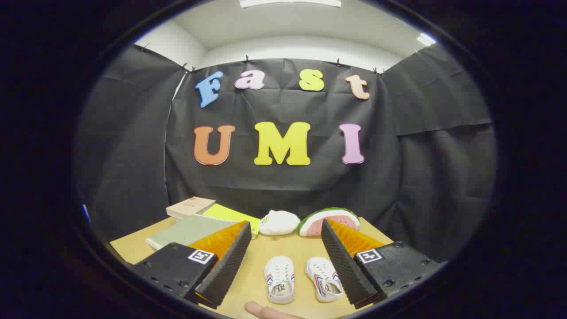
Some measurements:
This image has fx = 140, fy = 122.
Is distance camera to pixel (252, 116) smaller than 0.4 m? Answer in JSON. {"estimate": false}
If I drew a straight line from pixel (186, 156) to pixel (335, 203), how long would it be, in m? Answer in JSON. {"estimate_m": 1.099}
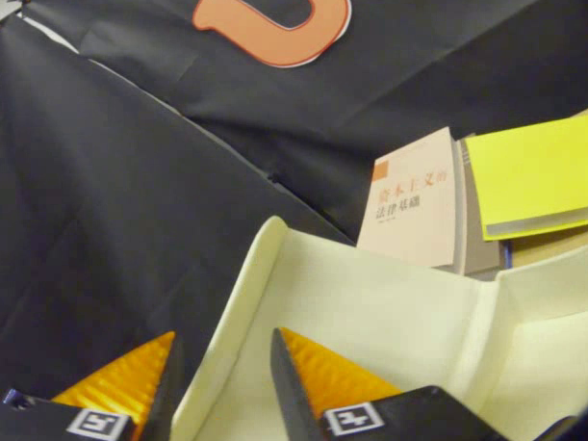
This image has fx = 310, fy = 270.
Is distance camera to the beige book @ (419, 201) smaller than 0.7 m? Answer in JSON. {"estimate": true}
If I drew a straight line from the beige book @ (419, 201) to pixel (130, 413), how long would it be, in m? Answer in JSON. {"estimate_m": 0.452}
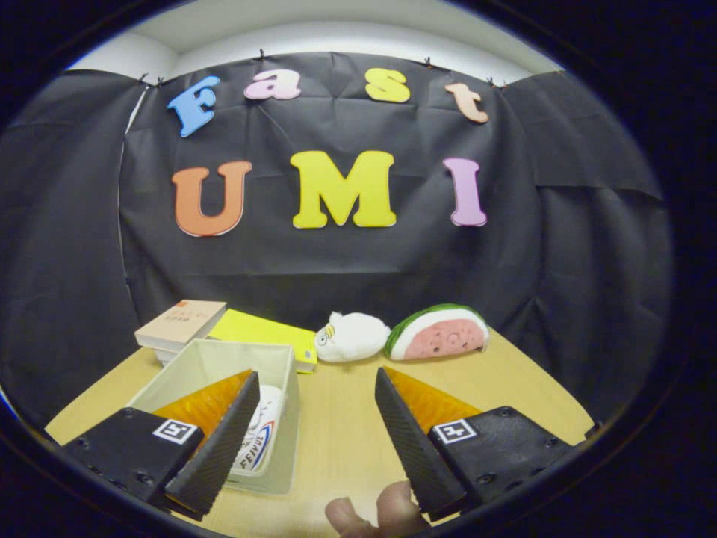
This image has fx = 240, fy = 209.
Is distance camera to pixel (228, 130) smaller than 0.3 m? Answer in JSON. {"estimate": false}
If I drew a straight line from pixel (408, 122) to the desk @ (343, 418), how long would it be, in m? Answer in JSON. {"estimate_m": 1.042}
